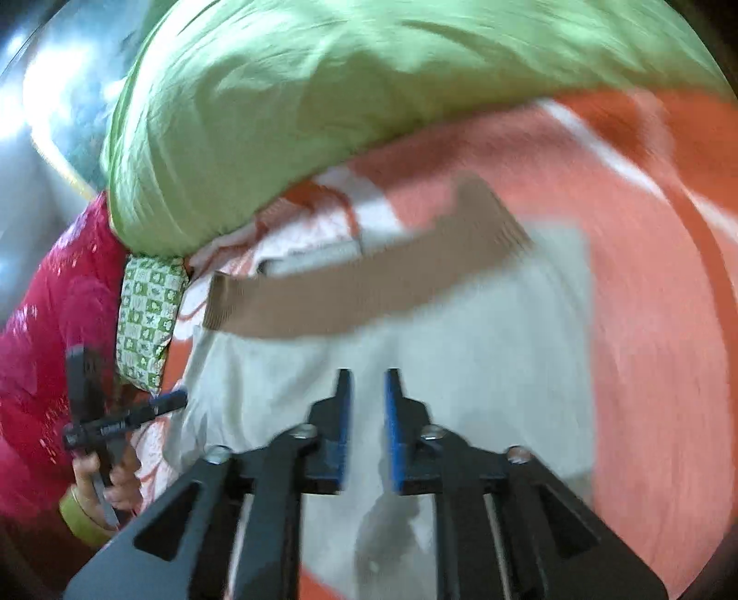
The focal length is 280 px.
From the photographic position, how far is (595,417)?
103mm

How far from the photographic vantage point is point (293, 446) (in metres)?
0.072

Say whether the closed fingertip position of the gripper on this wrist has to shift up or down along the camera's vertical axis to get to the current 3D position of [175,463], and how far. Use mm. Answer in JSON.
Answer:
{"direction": "down", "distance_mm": 165}

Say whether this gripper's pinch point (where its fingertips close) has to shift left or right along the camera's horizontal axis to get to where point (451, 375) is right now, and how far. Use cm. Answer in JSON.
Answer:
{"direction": "right", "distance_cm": 5.1}

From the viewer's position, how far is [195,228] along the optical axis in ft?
1.436

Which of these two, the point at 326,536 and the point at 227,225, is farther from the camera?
the point at 227,225

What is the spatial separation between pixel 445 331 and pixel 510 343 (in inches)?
1.80

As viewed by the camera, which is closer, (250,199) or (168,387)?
(250,199)

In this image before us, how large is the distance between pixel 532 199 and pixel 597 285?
0.086m

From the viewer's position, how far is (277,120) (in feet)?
0.760

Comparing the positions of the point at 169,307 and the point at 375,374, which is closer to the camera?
the point at 375,374

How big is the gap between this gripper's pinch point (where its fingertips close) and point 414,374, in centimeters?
6.3

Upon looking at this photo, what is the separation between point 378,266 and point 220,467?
205 millimetres

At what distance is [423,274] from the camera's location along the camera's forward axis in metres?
0.212

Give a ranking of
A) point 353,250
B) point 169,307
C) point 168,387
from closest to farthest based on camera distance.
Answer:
point 353,250 < point 168,387 < point 169,307

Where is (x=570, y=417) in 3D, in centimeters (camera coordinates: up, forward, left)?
(-5.8, 11.1, -10.6)

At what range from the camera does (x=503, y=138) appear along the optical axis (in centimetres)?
18.5

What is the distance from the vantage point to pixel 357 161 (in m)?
0.271

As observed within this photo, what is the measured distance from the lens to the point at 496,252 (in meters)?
0.177

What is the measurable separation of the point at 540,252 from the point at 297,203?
0.289 metres

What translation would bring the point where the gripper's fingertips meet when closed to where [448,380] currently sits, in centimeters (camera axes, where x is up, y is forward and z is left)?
(-1.0, 3.7, -4.9)

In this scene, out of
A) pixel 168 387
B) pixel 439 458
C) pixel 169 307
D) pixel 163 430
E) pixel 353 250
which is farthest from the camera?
pixel 169 307

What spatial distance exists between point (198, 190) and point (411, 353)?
15.11 inches

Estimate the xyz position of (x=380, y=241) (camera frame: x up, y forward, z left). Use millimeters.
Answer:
(58, 253, -12)

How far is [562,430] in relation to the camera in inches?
4.37

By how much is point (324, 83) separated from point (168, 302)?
61.0cm

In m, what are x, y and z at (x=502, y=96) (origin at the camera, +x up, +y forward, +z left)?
(0.171, 0.164, -0.111)
